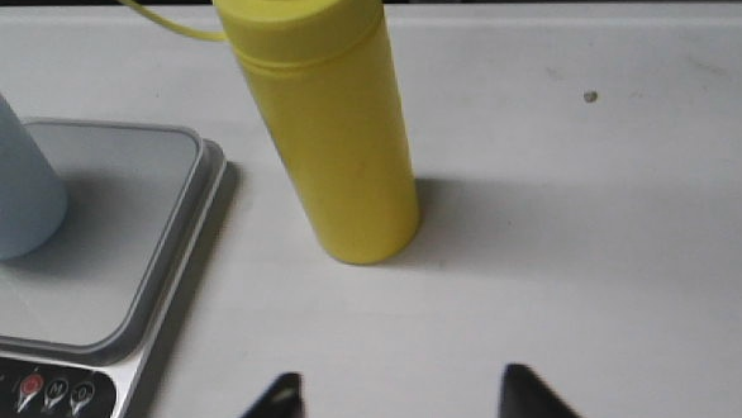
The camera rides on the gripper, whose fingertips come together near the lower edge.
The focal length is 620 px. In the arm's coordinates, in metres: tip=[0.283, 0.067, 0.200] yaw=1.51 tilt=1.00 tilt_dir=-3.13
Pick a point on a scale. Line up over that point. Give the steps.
Scale: pixel (85, 300)
Going straight down, the gripper lands: below the image
Gap right in the image ~ -0.185 m
Gap up in the image ~ 0.126 m
Image right, in the arm's axes = (cos(yaw), sin(yaw)) = (cos(1.51), sin(1.51)) = (0.061, 0.998)
Image up, in the arm's axes = (-sin(yaw), cos(yaw)) = (-0.998, 0.061)
Move = gap right * image right + gap up * image up = -0.185 * (0.061, 0.998) + 0.126 * (-0.998, 0.061) = (-0.137, -0.177) m
Goal = tip + move = (0.283, 0.067) + (-0.137, -0.177) = (0.146, -0.110) m
Length of the move = sqrt((-0.137)**2 + (-0.177)**2) = 0.224 m
Lined up before moving (within 0.02 m)? 0.224 >= 0.02, so no
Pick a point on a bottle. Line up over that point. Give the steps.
Bottle: pixel (301, 18)
Going straight down, the gripper lands: below the image
Gap right in the image ~ -0.038 m
Gap up in the image ~ 0.147 m
Image right, in the arm's axes = (cos(yaw), sin(yaw)) = (cos(1.51), sin(1.51)) = (0.061, 0.998)
Image up, in the arm's axes = (-sin(yaw), cos(yaw)) = (-0.998, 0.061)
Move = gap right * image right + gap up * image up = -0.038 * (0.061, 0.998) + 0.147 * (-0.998, 0.061) = (-0.149, -0.029) m
Goal = tip + move = (0.283, 0.067) + (-0.149, -0.029) = (0.134, 0.038) m
Length of the move = sqrt((-0.149)**2 + (-0.029)**2) = 0.152 m
Lined up before moving (within 0.02 m)? 0.152 >= 0.02, so no
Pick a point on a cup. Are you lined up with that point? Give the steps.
Cup: pixel (32, 190)
Going straight down, the gripper lands: below the image
Gap right in the image ~ -0.205 m
Gap up in the image ~ 0.169 m
Image right, in the arm's axes = (cos(yaw), sin(yaw)) = (cos(1.51), sin(1.51)) = (0.061, 0.998)
Image up, in the arm's axes = (-sin(yaw), cos(yaw)) = (-0.998, 0.061)
Move = gap right * image right + gap up * image up = -0.205 * (0.061, 0.998) + 0.169 * (-0.998, 0.061) = (-0.181, -0.194) m
Goal = tip + move = (0.283, 0.067) + (-0.181, -0.194) = (0.102, -0.127) m
Length of the move = sqrt((-0.181)**2 + (-0.194)**2) = 0.265 m
Lined up (within 0.02 m)? 0.265 >= 0.02, so no
